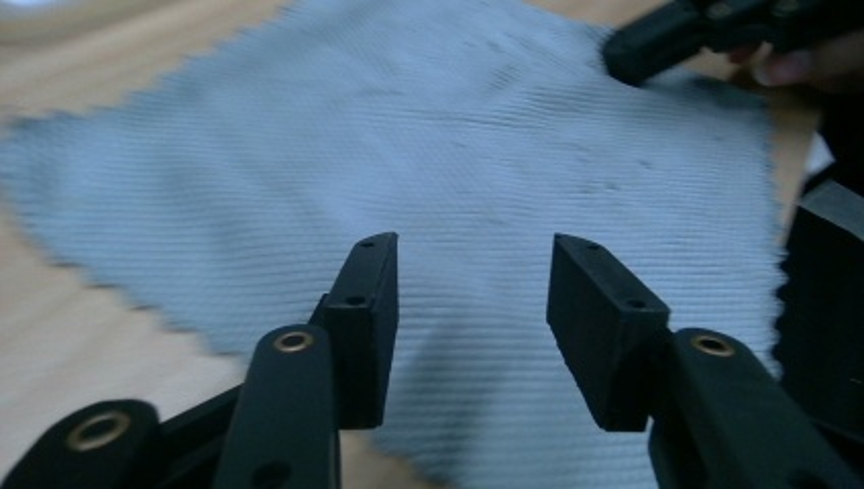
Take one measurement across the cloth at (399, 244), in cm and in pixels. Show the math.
True size ~ 25.6 cm
Edge pixels: (47, 244), (777, 244)
Size in the image = 777 - 47 = 730 px
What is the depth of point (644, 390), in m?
0.07
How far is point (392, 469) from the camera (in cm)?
11.2
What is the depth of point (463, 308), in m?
0.14
